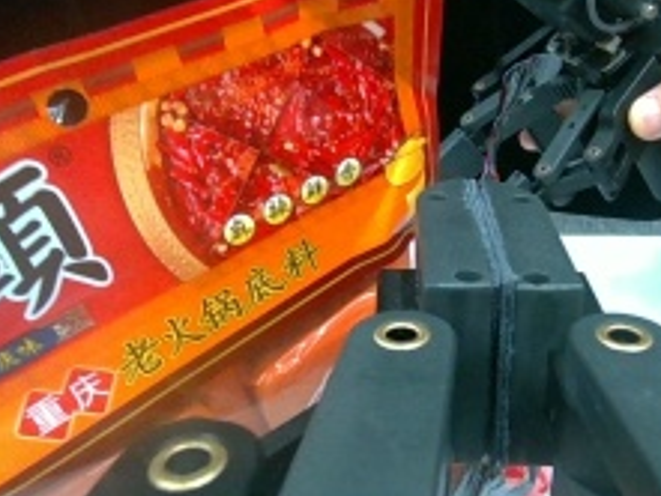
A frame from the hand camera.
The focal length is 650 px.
depth difference (the spot at pixel [52, 147] farther than the spot at pixel [542, 261]): 0.052 metres.
distance from camera to the big red packet seen at [97, 252]: 0.157 metres.
range to the spot at pixel [61, 291]: 0.156 metres.
farther target (the spot at pixel [49, 437], the spot at pixel [638, 258]): The spot at pixel [638, 258].
the spot at pixel [148, 118] camera distance: 0.152 metres.
measured depth of the spot at pixel [136, 171]: 0.155 metres.
